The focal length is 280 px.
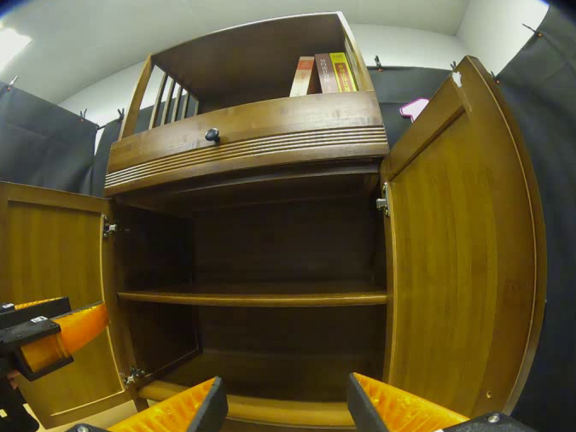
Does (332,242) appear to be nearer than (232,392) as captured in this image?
No

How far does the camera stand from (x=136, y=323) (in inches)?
21.43

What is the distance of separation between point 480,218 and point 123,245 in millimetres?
651

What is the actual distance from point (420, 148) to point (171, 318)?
769 millimetres

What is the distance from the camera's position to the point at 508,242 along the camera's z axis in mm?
116

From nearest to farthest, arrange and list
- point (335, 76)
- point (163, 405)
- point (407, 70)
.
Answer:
point (163, 405), point (335, 76), point (407, 70)

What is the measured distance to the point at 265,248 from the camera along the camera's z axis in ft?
2.68

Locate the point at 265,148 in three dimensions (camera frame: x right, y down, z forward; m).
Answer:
(-0.035, -0.125, 0.435)

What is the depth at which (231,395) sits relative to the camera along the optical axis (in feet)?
1.63

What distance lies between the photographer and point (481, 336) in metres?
0.13

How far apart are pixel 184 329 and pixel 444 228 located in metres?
0.81

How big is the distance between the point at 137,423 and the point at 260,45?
2.992 feet

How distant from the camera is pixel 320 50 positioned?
693 millimetres

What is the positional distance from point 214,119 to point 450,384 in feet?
1.81

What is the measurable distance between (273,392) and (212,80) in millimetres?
1103

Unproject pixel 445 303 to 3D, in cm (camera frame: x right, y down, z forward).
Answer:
(13.7, 8.0, 19.7)

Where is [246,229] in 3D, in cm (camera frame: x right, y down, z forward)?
(-13.0, 4.6, 84.4)

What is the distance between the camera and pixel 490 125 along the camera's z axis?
12.2 centimetres

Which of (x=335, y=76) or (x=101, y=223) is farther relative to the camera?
(x=335, y=76)

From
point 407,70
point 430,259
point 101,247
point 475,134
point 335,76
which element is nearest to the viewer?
point 475,134

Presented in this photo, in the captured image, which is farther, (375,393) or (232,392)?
(232,392)

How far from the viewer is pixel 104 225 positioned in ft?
1.63

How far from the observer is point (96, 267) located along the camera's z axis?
0.46m
